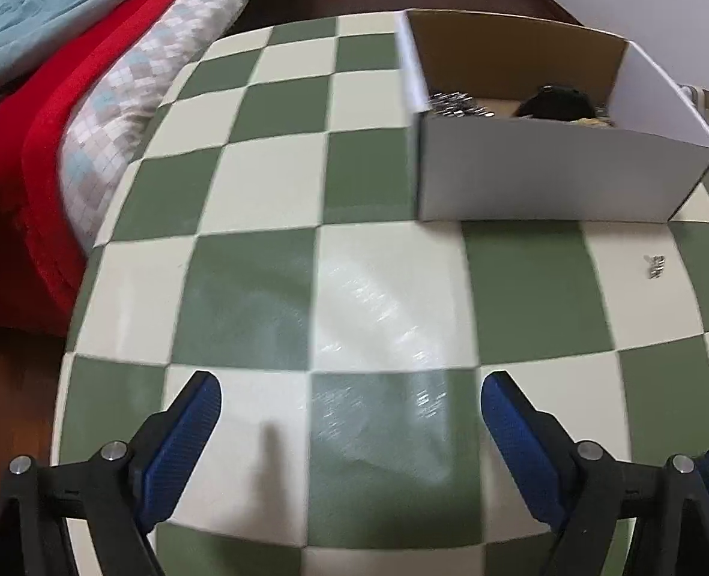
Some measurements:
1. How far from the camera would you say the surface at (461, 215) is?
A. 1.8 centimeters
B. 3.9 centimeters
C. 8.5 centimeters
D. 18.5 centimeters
D
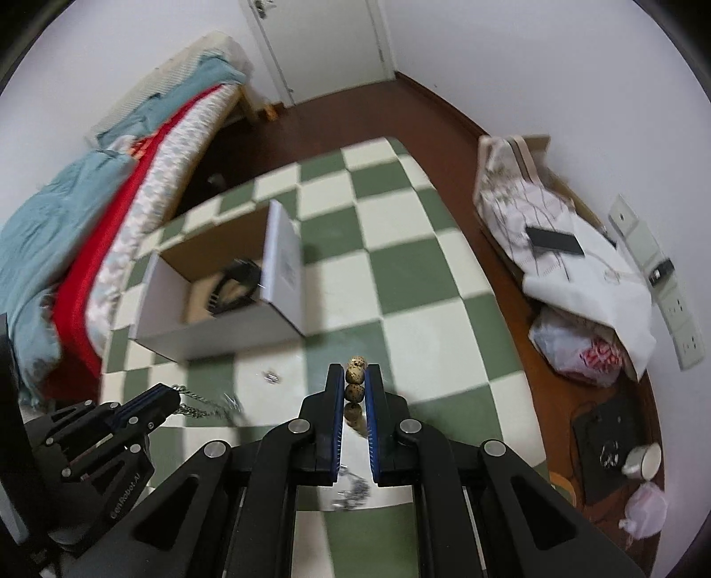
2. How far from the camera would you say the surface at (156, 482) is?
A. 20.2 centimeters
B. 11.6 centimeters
A
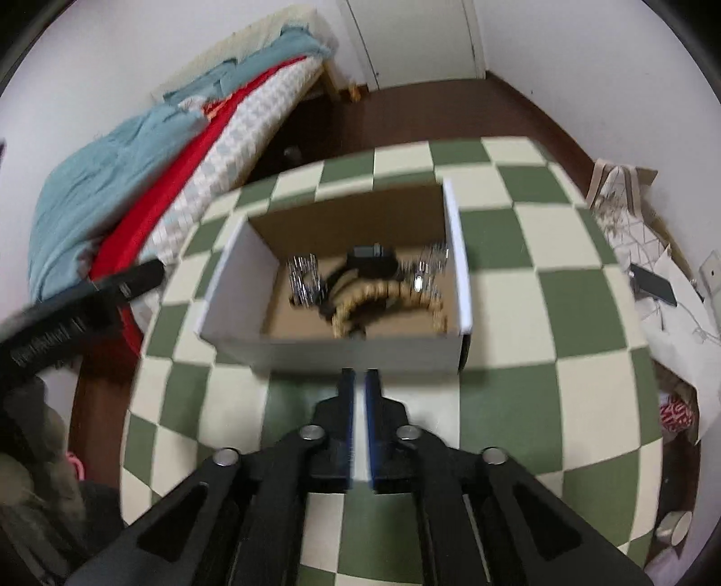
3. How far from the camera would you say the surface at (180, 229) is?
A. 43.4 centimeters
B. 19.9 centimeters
A
